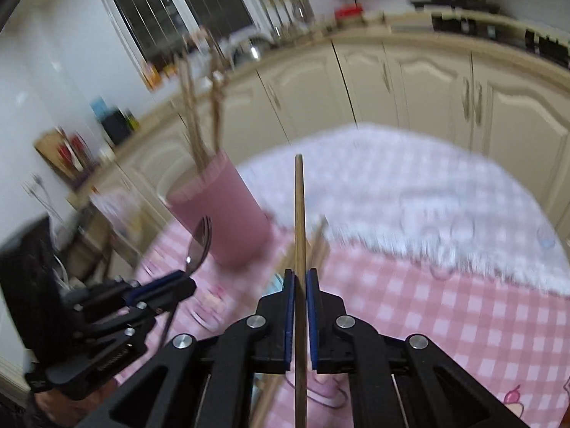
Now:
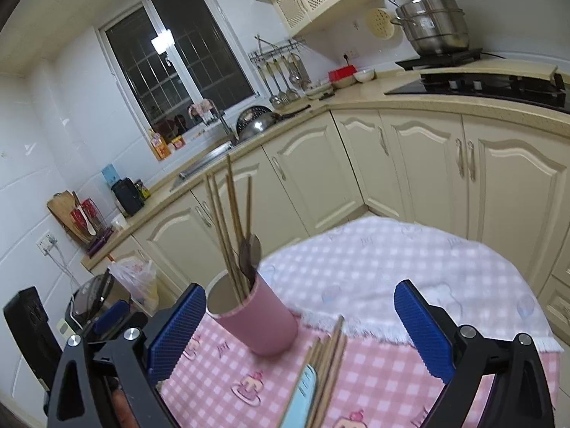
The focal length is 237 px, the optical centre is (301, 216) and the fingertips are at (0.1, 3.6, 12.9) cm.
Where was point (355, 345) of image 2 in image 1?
[340, 256]
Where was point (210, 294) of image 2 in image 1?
[171, 186]
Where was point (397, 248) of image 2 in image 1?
[395, 153]
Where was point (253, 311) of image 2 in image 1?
[216, 198]
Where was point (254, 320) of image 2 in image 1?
[217, 212]
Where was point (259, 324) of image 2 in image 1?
[223, 219]
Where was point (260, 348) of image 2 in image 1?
[223, 254]
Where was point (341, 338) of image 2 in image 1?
[322, 243]
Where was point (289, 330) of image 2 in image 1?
[259, 231]
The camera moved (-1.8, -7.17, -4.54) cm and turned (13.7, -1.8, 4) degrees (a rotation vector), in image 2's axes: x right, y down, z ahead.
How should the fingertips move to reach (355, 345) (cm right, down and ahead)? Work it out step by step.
Match in image 1: (340, 256)
Lens distortion: too large to triangulate
Estimated depth ~ 25.2 cm
Right of the camera ~ 6.7 cm
Down from the camera ~ 15.7 cm
From the fingertips = (right, down, depth) - fingertips = (6.7, 15.7, 25.2) - (0.1, 3.6, 12.9) = (6.6, 12.1, 12.3) cm
Would the fingertips close on that exact spot? no
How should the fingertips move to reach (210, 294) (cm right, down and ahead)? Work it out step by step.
Match in image 1: (171, 186)
Lens distortion: too large to triangulate
Estimated depth ~ 27.6 cm
Right of the camera ~ -11.6 cm
Down from the camera ~ 9.9 cm
From the fingertips = (right, down, depth) - fingertips = (-11.6, 9.9, 27.6) - (0.1, 3.6, 12.9) = (-11.7, 6.3, 14.7) cm
Would the fingertips close on that exact spot? no
